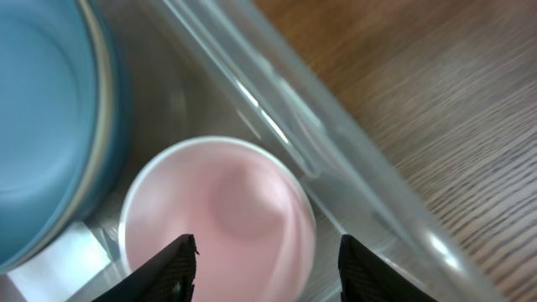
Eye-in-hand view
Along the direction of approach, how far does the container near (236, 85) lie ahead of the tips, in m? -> 0.128 m
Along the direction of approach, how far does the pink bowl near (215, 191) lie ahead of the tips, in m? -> 0.068 m
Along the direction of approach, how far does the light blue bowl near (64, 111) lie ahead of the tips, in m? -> 0.099 m
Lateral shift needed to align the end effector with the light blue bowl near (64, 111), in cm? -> 13.4 cm to the left
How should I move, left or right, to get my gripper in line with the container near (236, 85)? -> left
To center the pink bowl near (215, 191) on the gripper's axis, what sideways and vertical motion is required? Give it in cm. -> 3.2 cm to the left, 2.3 cm down
